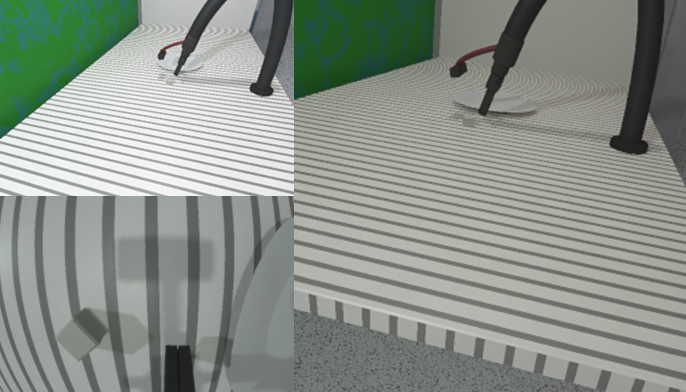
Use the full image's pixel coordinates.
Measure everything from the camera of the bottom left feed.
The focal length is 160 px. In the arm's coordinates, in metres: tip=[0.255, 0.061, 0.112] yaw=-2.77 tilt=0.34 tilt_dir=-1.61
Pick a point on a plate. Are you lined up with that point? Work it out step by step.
Plate: pixel (288, 313)
Going straight down, the gripper lands at: (172, 343)
Offset right in the picture ≈ 0.126 m
Offset up in the picture ≈ 0.024 m
Picture right, in the arm's axes = (cos(yaw), sin(yaw)) = (cos(-2.77), sin(-2.77)) = (-0.932, -0.363)
Picture up, in the arm's axes = (-sin(yaw), cos(yaw)) = (0.363, -0.932)
Move = offset right × picture right + offset up × picture up = 0.126 × (-0.932, -0.363) + 0.024 × (0.363, -0.932) = (-0.109, -0.068) m
Goal = tip + move = (0.255, 0.061) + (-0.109, -0.068) = (0.146, -0.007) m
Distance to move = √((-0.109)² + (-0.068)²) = 0.128 m
Lined up (within 0.02 m)? 0.128 ≥ 0.02, so no
